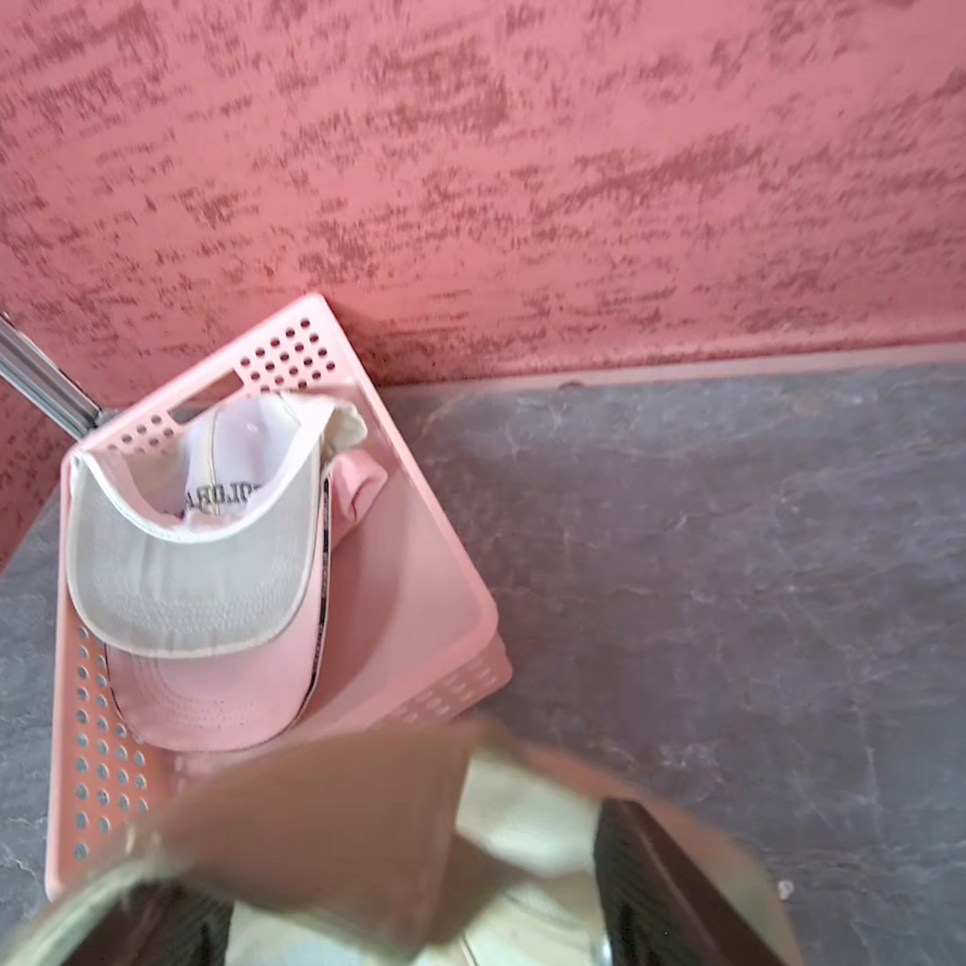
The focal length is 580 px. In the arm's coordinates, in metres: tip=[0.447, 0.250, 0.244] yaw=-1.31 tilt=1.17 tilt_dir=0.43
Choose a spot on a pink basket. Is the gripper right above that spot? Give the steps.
Pink basket: at (104, 758)
Where the gripper would land: (604, 944)
Error right in the image ≈ -0.267 m
Error up in the image ≈ 0.087 m
Image right, in the arm's axes = (cos(yaw), sin(yaw)) = (cos(-1.31), sin(-1.31)) = (0.258, -0.966)
Image up, in the arm's axes = (-sin(yaw), cos(yaw)) = (0.966, 0.258)
Move = error right * image right + error up * image up = -0.267 * (0.258, -0.966) + 0.087 * (0.966, 0.258) = (0.015, 0.280) m
Goal = tip + move = (0.447, 0.250) + (0.015, 0.280) = (0.462, 0.530) m
Length of the move = sqrt(0.015^2 + 0.280^2) = 0.280 m
Lined up (within 0.02 m)? 0.280 >= 0.02, so no
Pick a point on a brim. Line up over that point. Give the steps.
Brim: at (174, 599)
Where the gripper would land: (604, 944)
Error right in the image ≈ -0.240 m
Error up in the image ≈ 0.180 m
Image right, in the arm's axes = (cos(yaw), sin(yaw)) = (cos(-1.31), sin(-1.31)) = (0.258, -0.966)
Image up, in the arm's axes = (-sin(yaw), cos(yaw)) = (0.966, 0.258)
Move = error right * image right + error up * image up = -0.240 * (0.258, -0.966) + 0.180 * (0.966, 0.258) = (0.112, 0.278) m
Goal = tip + move = (0.447, 0.250) + (0.112, 0.278) = (0.559, 0.528) m
Length of the move = sqrt(0.112^2 + 0.278^2) = 0.300 m
Already lined up (within 0.02 m)? 0.300 >= 0.02, so no
